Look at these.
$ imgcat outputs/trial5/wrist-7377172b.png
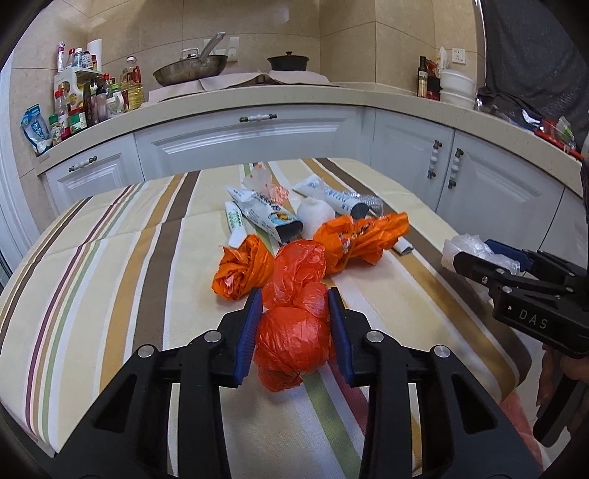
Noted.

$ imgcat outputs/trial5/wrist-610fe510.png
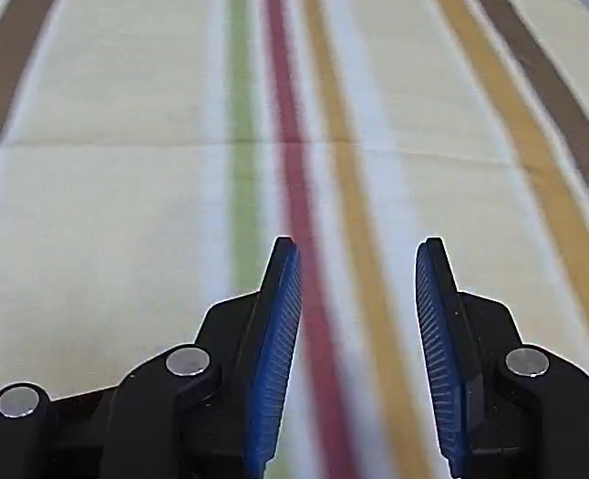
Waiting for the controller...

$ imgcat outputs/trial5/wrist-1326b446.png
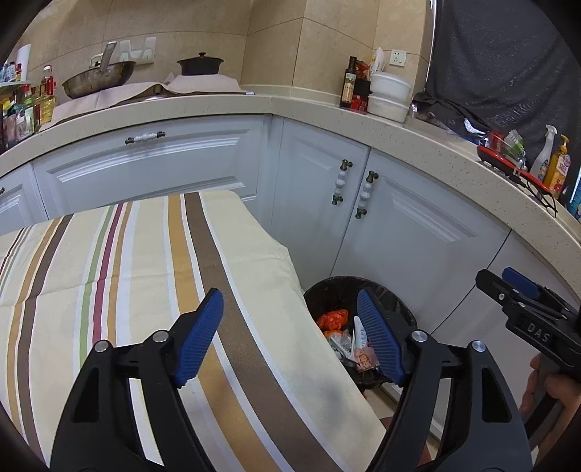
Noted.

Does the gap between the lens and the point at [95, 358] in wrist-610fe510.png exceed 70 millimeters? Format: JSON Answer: {"estimate": true}
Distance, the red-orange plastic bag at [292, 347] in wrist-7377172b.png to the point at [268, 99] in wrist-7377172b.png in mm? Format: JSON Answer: {"estimate_mm": 699}
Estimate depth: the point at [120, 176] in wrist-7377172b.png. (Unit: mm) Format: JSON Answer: {"estimate_mm": 533}
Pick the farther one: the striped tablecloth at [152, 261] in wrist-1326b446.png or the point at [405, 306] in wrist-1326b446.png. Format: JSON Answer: {"estimate": "point at [405, 306] in wrist-1326b446.png"}
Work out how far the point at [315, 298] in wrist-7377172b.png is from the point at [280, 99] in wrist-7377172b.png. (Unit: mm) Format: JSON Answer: {"estimate_mm": 683}
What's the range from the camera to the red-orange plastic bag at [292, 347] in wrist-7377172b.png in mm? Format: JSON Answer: {"estimate_mm": 88}
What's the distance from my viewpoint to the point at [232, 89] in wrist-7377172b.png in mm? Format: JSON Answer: {"estimate_mm": 540}
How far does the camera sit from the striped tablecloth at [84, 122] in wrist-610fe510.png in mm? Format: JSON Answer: {"estimate_mm": 221}
